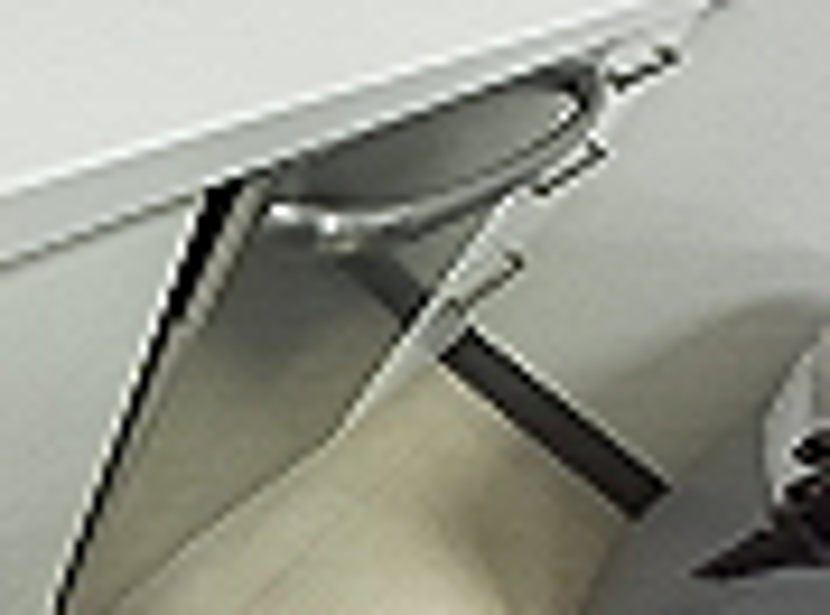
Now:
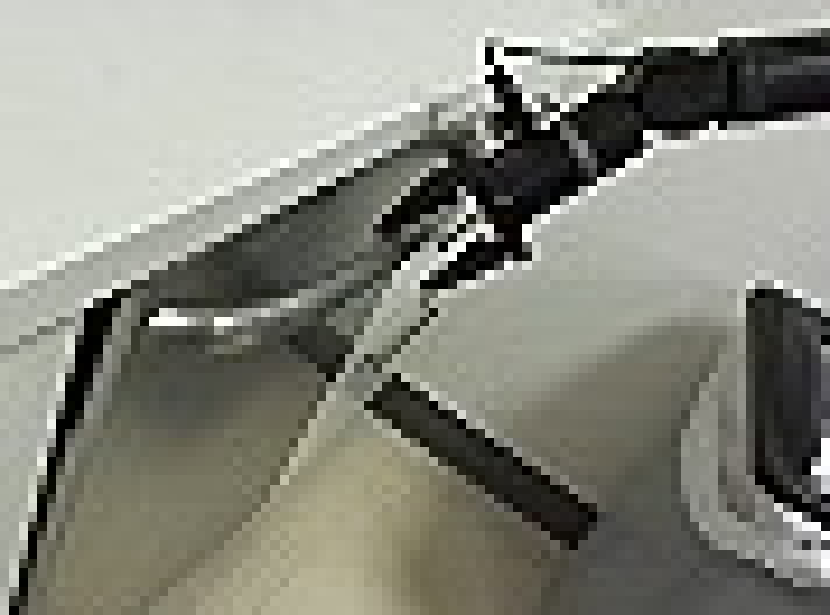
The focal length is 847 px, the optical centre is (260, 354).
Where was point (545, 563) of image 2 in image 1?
[606, 531]
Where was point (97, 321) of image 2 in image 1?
[219, 203]
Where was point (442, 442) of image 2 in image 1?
[515, 402]
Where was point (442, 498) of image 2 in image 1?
[508, 457]
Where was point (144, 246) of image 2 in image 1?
[274, 131]
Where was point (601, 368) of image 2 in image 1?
[688, 339]
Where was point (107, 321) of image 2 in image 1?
[228, 204]
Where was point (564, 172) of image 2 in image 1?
moved
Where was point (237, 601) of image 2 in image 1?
[295, 531]
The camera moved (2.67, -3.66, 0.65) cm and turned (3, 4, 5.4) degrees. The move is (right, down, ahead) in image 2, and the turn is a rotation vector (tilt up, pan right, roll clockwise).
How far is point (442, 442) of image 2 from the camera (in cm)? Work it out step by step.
In image 1: (515, 402)
Lens distortion: small
Corrected for the turn = (515, 402) rotated by (-3, -4, -5.4) degrees = (458, 424)
Parallax in y = 424 − 442 = -18 px
Pixels from centre = 424 − 354 = 70 px
Depth = (focal length × move down − pixels from centre × move ahead) / parallax = (847 × (-3.66) − 70 × 0.65) / (-18) = (-3100.02 − 45.5) / (-18) = -3145.52 / (-18) = 174.8 cm
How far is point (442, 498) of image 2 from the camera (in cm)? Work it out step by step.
In image 1: (508, 457)
Lens distortion: small
Corrected for the turn = (508, 457) rotated by (-3, -4, -5.4) degrees = (457, 479)
Parallax in y = 479 − 498 = -19 px
Pixels from centre = 479 − 354 = 125 px
Depth = (focal length × move down − pixels from centre × move ahead) / parallax = (847 × (-3.66) − 125 × 0.65) / (-19) = (-3100.02 − 81.25) / (-19) = -3181.27 / (-19) = 167.4 cm
